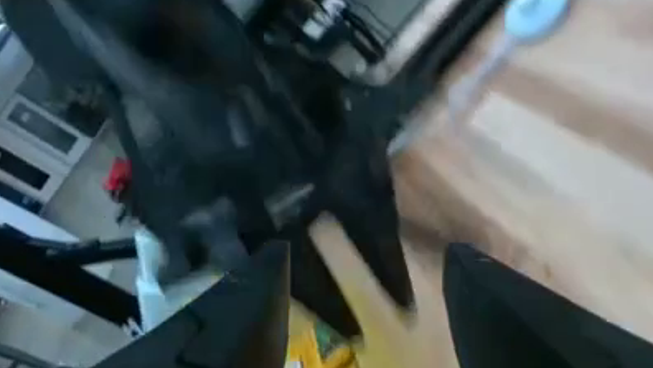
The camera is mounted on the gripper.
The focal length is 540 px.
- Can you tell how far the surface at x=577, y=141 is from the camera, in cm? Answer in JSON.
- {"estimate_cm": 43.7}
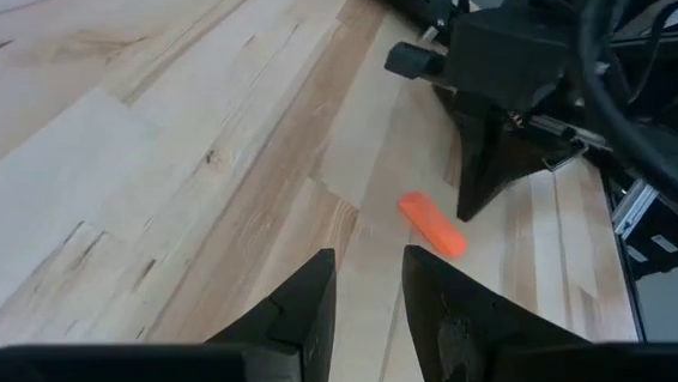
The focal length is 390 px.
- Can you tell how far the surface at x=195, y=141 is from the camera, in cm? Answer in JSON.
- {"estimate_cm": 23.4}
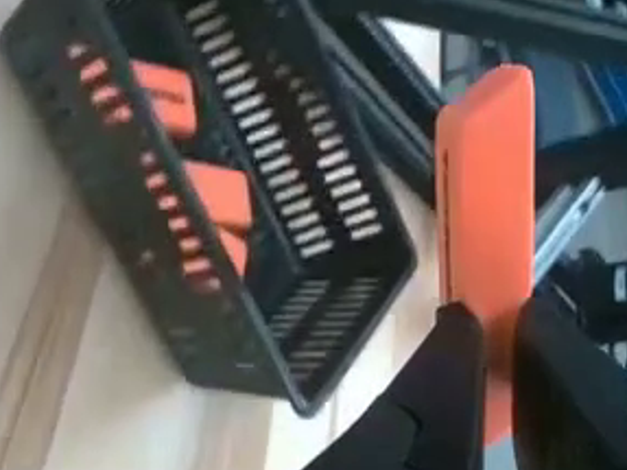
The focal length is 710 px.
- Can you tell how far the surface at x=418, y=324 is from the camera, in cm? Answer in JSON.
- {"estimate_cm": 39.8}
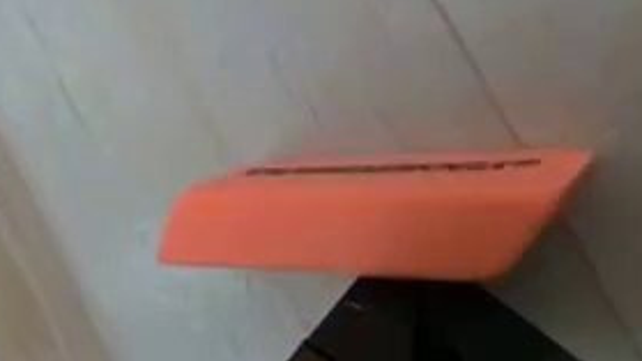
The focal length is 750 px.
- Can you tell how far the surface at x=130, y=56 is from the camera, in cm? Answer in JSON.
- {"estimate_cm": 13.0}
